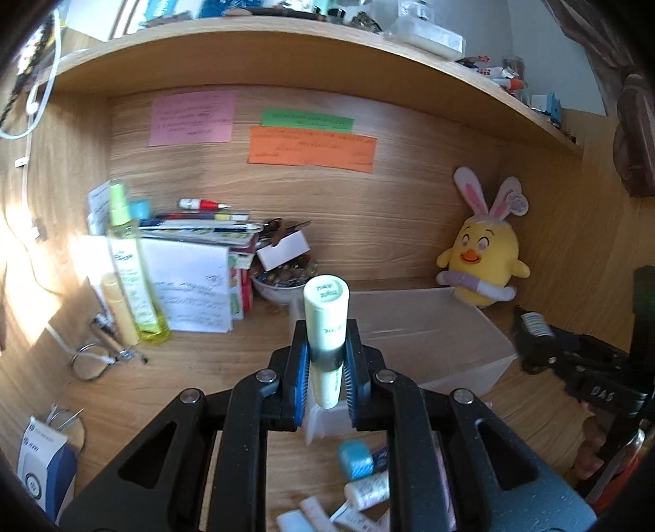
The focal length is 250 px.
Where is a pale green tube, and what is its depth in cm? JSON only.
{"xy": [326, 311], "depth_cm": 8.6}
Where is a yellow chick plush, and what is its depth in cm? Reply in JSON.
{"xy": [483, 262], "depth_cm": 39.3}
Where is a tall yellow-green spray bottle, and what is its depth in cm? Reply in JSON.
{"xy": [135, 278], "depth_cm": 22.3}
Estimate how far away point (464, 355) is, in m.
0.322
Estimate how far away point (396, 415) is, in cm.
5.6
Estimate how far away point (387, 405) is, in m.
0.067
